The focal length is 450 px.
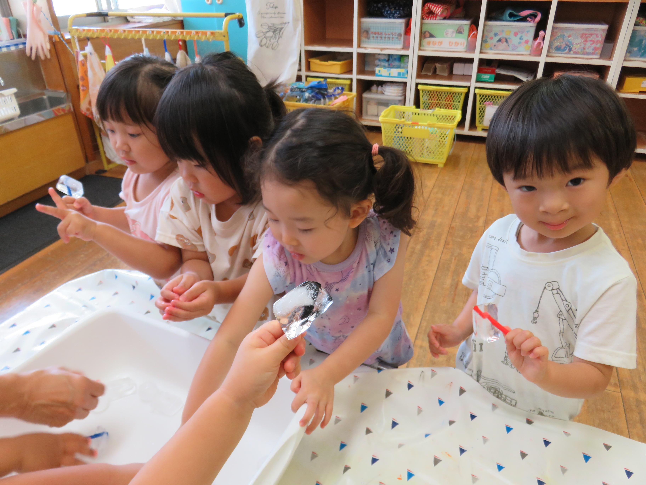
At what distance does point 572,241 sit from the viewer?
2.20 ft

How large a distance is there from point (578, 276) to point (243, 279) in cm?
58

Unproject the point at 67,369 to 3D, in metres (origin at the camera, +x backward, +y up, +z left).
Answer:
(-0.74, -0.21, 0.43)

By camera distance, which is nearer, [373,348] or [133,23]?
[373,348]

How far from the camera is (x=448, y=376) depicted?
70 cm

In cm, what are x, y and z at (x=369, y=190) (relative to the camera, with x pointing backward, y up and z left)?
(-70, 8, -7)

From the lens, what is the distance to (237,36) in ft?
11.2

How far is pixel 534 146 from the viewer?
1.90ft

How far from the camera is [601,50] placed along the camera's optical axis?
274cm

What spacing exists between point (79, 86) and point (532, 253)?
2724 mm

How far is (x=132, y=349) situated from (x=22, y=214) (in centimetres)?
196

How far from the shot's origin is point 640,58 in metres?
2.64

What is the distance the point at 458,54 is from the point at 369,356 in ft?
8.98

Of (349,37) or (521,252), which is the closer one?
(521,252)

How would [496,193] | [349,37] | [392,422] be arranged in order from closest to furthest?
[392,422]
[496,193]
[349,37]

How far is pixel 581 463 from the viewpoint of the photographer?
57 centimetres

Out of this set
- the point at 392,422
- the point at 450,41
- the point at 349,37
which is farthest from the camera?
the point at 349,37

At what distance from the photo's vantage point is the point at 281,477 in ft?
1.86

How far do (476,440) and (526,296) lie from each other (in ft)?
0.78

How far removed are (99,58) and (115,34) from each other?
0.52 m

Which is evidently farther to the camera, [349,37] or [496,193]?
[349,37]

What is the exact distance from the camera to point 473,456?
59 centimetres

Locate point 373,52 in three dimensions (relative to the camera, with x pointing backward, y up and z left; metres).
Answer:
(-3.18, 1.35, -0.36)
